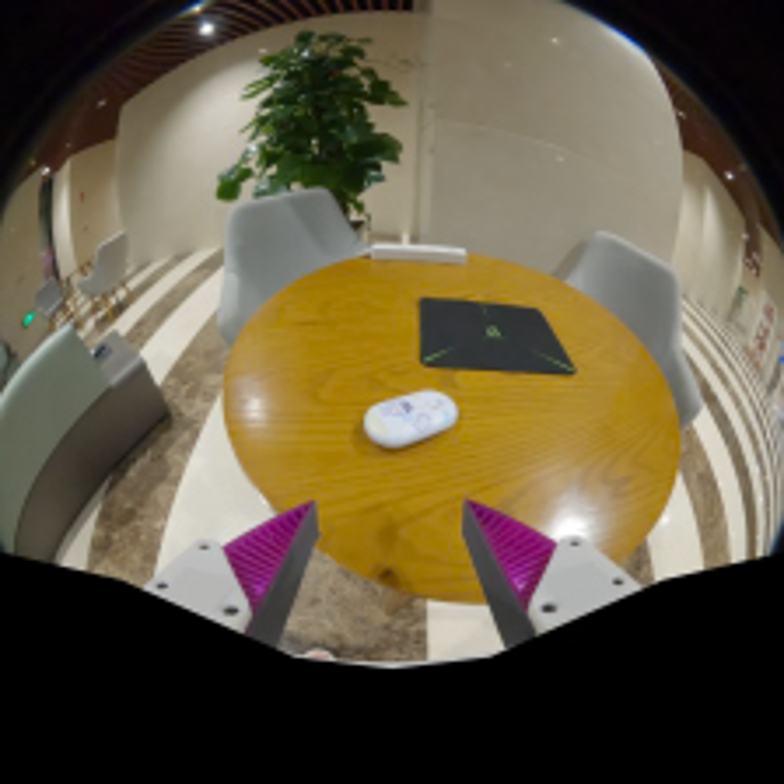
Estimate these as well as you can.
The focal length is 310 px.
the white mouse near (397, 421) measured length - 4.1 in.
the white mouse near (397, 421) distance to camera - 12.4 in.
